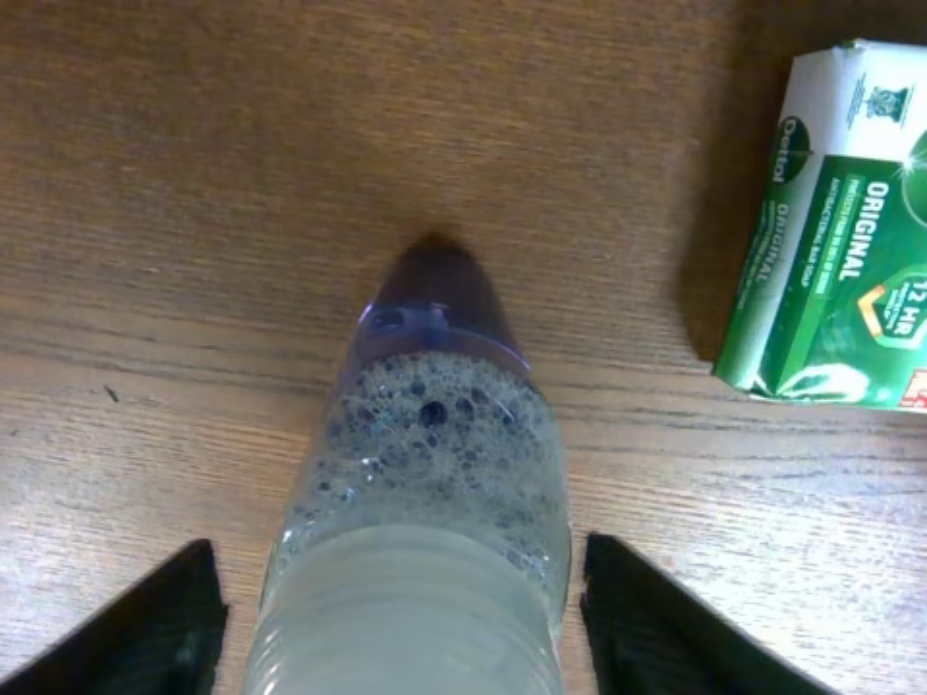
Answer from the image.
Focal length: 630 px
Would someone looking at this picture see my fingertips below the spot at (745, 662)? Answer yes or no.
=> No.
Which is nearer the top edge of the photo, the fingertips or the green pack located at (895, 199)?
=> The green pack located at (895, 199).
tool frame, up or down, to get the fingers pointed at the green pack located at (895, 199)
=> Up.
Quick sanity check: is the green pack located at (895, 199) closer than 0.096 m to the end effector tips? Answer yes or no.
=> No.
